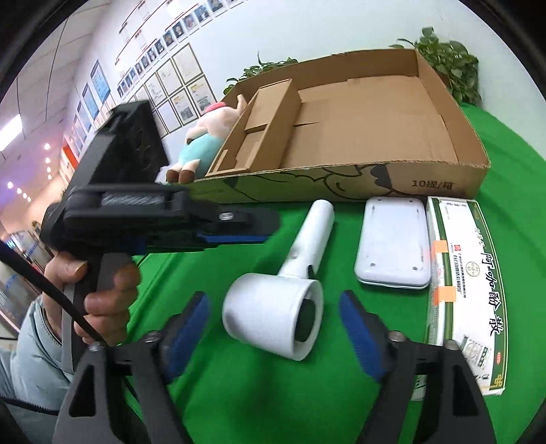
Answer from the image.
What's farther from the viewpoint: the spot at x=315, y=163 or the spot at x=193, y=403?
spot at x=315, y=163
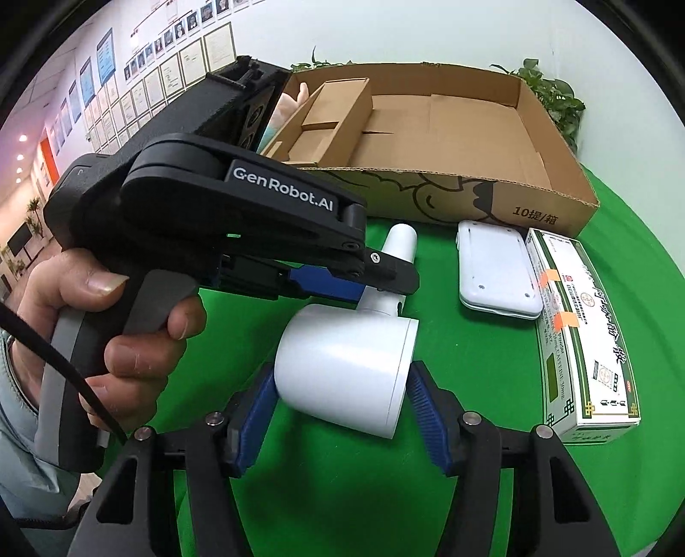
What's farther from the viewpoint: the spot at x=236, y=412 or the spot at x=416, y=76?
spot at x=416, y=76
